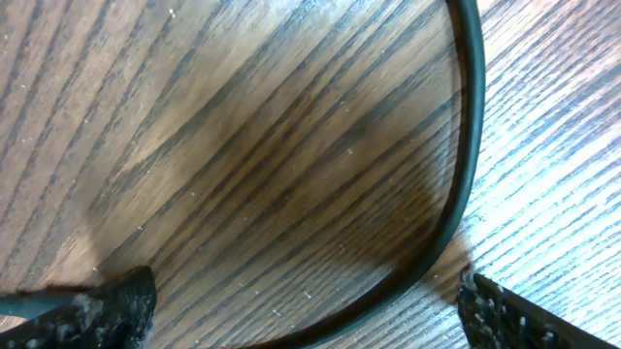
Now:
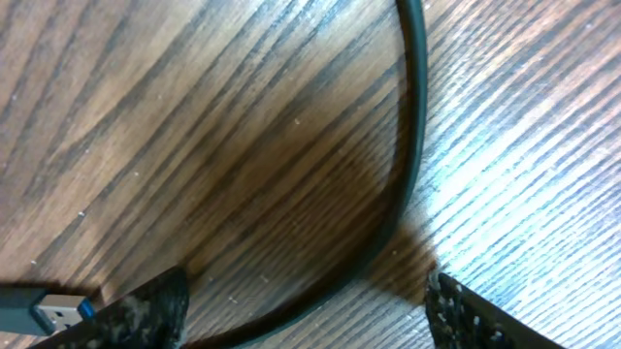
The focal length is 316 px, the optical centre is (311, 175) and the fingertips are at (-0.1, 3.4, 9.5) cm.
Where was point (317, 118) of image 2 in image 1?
[370, 149]
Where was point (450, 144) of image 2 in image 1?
[499, 177]
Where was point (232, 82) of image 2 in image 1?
[289, 113]
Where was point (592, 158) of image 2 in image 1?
out of view
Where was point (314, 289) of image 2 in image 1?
[355, 305]
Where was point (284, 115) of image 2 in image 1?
[338, 145]
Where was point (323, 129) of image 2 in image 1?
[375, 159]
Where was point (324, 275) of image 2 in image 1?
[366, 294]
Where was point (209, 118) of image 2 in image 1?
[265, 145]
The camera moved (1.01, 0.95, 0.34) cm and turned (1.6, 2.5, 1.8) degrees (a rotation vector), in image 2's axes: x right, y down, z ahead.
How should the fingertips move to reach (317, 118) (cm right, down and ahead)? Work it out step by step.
Match in image 1: (370, 149)
Lens distortion: small
With the camera's turn undone = (370, 149) rotated by (-1.6, -2.5, -1.8) degrees = (355, 156)
Parallax in x = 355 − 317 = 38 px
Pixels from centre = 355 − 311 = 44 px
Depth = (focal length × move right − pixels from centre × move ahead) / parallax = (316 × 1.01 − 44 × 0.34) / 38 = (319.16 − 14.96) / 38 = 304.2 / 38 = 8.0 cm
Right of the camera = (x − centre x) × depth / focal length = (317 − 311) × 8.0 / 316 = 0.2 cm
Down from the camera = (y − centre y) × depth / focal length = (118 − 175) × 8.0 / 316 = -1.4 cm
Offset = (right, down, depth) − fingertips = (0.2, -1.4, 8.0) − (-0.1, 3.4, 9.5) = (0.3, -4.8, -1.5) cm
Between the fingers? no
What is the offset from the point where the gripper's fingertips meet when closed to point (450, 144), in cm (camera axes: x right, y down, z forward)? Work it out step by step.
Match in image 1: (499, 177)
Lens distortion: small
With the camera's turn undone = (499, 177) rotated by (-1.6, -2.5, -1.8) degrees = (481, 180)
Parallax in y = 180 − 144 = 36 px
Pixels from centre = 180 − 175 = 5 px
Depth = (focal length × move down − pixels from centre × move ahead) / parallax = (316 × 0.95 − 5 × 0.34) / 36 = (300.2 − 1.7) / 36 = 298.5 / 36 = 8.3 cm
Right of the camera = (x − centre x) × depth / focal length = (450 − 311) × 8.3 / 316 = 3.7 cm
Down from the camera = (y − centre y) × depth / focal length = (144 − 175) × 8.3 / 316 = -0.8 cm
Offset = (right, down, depth) − fingertips = (3.7, -0.8, 8.3) − (-0.1, 3.4, 9.5) = (3.8, -4.2, -1.2) cm
Between the fingers? no
